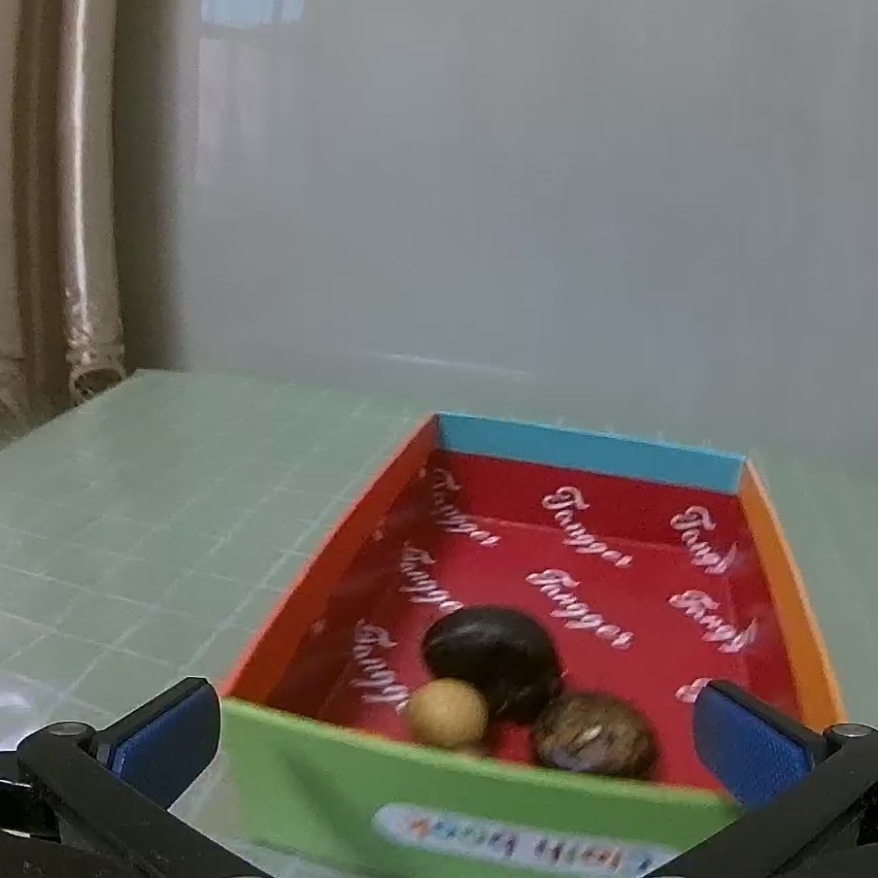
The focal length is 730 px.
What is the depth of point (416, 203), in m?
0.564
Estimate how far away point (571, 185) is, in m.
0.527
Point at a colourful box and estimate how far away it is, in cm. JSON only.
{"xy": [651, 557], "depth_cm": 36.3}
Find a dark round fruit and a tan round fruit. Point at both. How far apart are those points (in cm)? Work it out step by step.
Dark round fruit: pixel (494, 648), depth ≈ 22.9 cm
Tan round fruit: pixel (446, 714), depth ≈ 22.1 cm
Gap across the image ≈ 2.5 cm
Depth gap = 22.9 − 22.1 = 0.8 cm
Total distance = √(gap across the image² + depth gap²) = √(2.5² + 0.8²) = 2.6 cm
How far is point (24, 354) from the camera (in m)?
0.580
